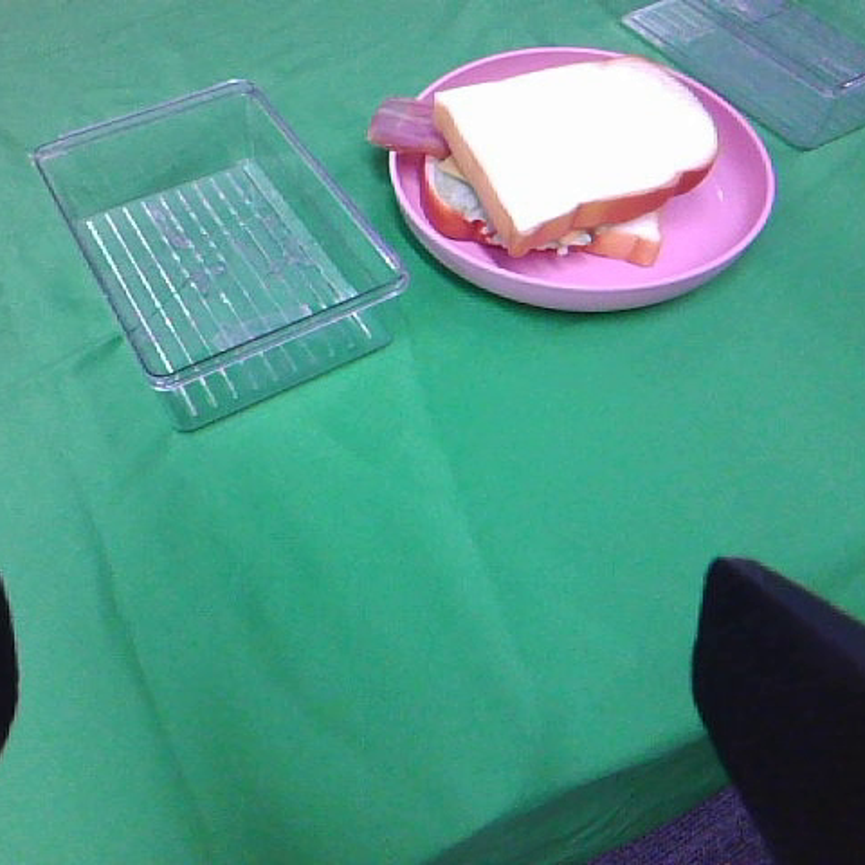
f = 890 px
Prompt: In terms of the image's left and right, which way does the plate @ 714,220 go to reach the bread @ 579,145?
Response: left

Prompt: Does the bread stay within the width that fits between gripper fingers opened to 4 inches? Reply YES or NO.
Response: NO

